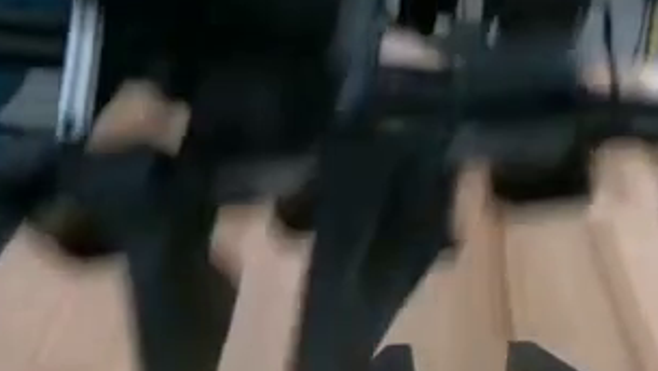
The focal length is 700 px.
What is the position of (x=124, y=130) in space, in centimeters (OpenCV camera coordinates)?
(-16.7, -4.4, 60.3)

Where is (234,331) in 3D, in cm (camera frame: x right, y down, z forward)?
(-5.7, 8.9, 42.6)

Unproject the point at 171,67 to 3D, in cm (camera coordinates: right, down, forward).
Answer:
(-4.4, -3.3, 20.8)

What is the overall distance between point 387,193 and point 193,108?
0.065m

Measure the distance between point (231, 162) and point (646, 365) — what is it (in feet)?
1.084

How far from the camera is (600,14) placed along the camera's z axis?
59.9 centimetres

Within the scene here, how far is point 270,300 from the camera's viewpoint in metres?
0.448

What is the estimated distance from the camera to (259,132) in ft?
0.663

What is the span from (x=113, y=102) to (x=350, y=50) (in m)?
0.466

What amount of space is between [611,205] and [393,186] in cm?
43.0

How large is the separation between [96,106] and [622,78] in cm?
51.5

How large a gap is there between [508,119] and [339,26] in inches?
2.20

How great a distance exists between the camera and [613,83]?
70.7cm

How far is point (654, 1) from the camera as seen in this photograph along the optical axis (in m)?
1.219

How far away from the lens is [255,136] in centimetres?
20.3

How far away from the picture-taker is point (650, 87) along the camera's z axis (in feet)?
2.319

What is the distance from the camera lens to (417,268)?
197 millimetres

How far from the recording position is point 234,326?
0.427 meters
